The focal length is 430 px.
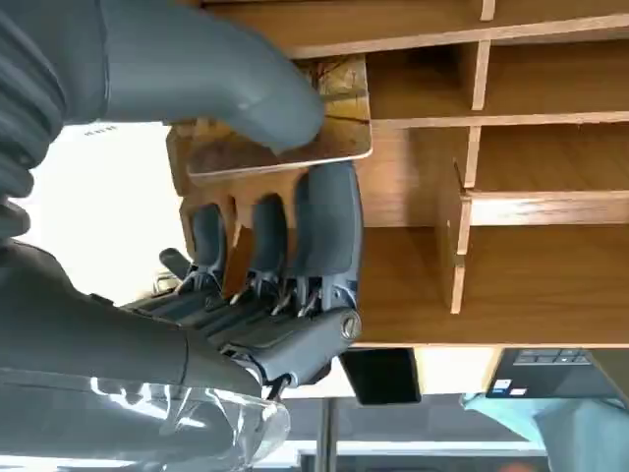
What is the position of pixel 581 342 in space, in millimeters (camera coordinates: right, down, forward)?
(117, 47, 184)

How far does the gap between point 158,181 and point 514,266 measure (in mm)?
238

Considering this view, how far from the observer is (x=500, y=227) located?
0.751 ft

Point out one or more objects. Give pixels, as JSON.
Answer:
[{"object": "card", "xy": [333, 138]}]

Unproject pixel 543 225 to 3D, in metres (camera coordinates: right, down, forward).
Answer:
(0.123, -0.006, 0.227)

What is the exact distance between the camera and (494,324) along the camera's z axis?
0.642ft

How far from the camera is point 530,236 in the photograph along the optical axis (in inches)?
8.78

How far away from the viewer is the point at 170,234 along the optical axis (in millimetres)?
348

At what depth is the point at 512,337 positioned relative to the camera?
7.49 inches

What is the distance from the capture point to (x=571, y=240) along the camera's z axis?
0.22m

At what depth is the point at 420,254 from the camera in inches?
8.89

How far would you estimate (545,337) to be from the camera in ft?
0.62
